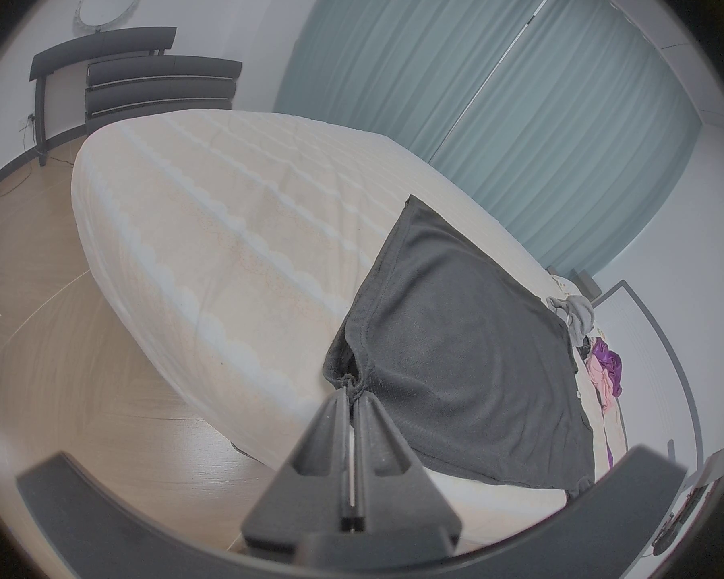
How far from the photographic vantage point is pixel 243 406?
108 millimetres

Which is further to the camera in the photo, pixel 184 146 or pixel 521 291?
pixel 521 291

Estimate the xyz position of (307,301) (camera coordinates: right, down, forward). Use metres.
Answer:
(-0.041, 0.009, 0.156)

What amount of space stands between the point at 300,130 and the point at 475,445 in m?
0.645

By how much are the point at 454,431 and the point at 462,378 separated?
0.050 m

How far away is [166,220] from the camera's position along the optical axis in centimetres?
12.9

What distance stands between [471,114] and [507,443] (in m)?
1.779

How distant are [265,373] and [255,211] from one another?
15.1 cm

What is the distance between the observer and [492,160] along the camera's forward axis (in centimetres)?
120.9

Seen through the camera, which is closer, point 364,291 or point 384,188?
point 364,291

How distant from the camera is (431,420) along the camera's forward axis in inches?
5.25

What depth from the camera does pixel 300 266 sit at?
0.566ft

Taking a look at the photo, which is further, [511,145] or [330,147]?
[511,145]

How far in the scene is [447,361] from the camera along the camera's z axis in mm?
174

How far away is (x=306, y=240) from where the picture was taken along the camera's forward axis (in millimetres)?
194

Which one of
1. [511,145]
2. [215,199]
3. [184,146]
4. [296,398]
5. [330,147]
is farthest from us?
[511,145]

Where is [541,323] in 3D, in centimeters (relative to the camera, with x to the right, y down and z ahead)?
(39.9, 7.6, 37.5)

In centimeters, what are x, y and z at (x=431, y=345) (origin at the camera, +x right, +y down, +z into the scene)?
(6.1, 4.9, 17.6)

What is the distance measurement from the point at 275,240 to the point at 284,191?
0.296ft

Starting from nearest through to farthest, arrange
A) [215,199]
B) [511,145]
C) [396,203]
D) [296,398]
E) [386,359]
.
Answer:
[296,398], [386,359], [215,199], [396,203], [511,145]

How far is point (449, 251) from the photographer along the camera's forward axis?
319 mm

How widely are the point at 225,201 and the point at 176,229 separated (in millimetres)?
59

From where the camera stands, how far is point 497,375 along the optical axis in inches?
7.71
